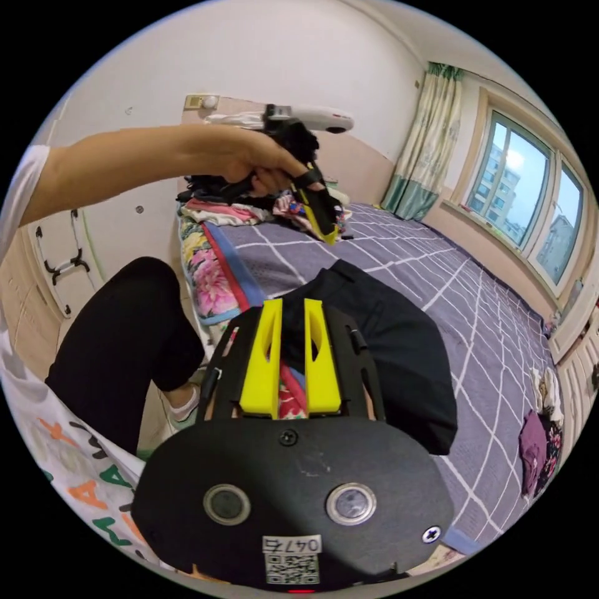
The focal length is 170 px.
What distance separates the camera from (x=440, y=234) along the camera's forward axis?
67.45 inches

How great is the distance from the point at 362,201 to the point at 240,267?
2.00 m

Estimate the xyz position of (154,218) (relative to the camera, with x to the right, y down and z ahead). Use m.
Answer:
(-1.008, -0.584, 0.869)

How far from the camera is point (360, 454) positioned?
0.04m

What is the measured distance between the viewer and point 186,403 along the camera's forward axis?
0.50 m

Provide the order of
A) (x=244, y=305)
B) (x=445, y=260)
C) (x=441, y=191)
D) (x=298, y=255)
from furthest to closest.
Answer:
(x=441, y=191), (x=445, y=260), (x=298, y=255), (x=244, y=305)

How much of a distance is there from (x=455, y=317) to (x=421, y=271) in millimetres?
284

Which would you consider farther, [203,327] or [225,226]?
[225,226]

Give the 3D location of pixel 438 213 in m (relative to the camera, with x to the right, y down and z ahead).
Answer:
(1.760, -1.149, 1.655)

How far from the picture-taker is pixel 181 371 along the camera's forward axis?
41.8cm

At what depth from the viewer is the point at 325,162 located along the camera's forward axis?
4.206 ft

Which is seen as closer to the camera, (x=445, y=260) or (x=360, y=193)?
(x=445, y=260)

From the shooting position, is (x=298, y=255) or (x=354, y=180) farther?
(x=354, y=180)

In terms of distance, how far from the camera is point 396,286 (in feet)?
1.81

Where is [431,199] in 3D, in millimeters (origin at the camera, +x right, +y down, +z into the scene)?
(1651, -1308, 1616)

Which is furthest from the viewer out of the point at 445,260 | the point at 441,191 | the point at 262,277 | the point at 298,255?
the point at 441,191

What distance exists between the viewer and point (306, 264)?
0.51m

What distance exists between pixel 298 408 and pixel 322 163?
5.782 feet

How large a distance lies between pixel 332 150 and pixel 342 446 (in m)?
1.87

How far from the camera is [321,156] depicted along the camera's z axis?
4.008ft

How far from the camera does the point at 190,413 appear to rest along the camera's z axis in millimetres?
508

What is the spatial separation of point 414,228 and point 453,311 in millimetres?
1557

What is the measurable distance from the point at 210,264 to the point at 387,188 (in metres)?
2.46
